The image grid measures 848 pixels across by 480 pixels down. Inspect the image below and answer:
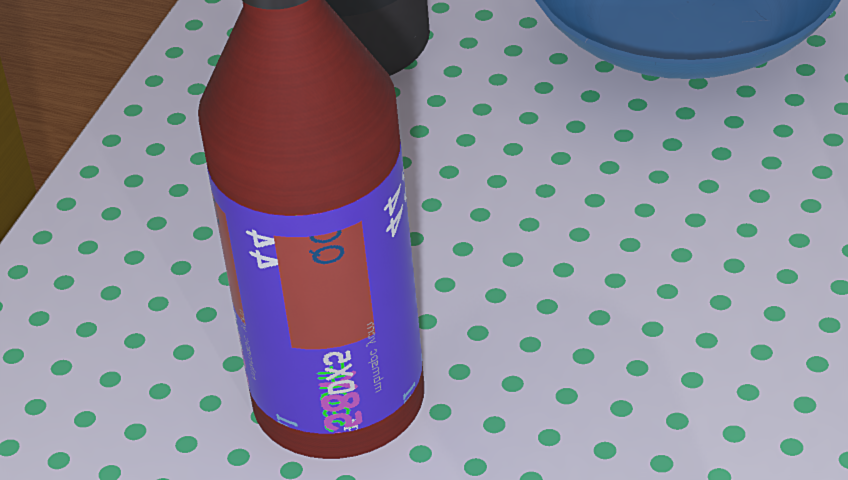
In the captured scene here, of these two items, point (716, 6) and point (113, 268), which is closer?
point (113, 268)

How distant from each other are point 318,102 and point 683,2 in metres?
0.340

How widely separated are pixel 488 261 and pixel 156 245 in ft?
0.472

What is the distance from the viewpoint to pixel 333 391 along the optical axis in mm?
751

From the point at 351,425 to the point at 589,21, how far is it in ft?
0.905

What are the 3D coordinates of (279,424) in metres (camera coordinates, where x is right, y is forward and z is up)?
(-0.055, 0.774, -0.070)

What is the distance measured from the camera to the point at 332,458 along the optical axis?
778 millimetres

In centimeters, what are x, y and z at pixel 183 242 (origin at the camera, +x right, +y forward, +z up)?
(-10.3, 87.2, -0.1)

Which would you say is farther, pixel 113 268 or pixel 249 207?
pixel 113 268

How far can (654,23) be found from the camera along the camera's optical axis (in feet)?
3.129

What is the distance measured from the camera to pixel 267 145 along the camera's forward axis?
2.212 ft

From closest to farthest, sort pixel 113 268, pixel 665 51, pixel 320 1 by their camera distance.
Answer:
pixel 320 1
pixel 113 268
pixel 665 51

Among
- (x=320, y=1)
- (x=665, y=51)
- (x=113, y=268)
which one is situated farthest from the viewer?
(x=665, y=51)

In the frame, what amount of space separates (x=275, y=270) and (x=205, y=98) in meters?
0.065

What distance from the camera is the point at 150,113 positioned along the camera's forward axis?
93.7 cm

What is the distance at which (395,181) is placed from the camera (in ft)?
2.327

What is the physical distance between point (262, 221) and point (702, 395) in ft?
0.656

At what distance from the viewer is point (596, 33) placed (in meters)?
0.947

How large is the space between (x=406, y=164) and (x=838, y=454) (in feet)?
0.793

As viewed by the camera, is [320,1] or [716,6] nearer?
[320,1]

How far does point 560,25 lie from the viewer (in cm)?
90.6

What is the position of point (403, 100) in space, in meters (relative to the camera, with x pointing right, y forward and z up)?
(-0.009, 0.931, 0.064)

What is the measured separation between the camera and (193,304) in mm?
844
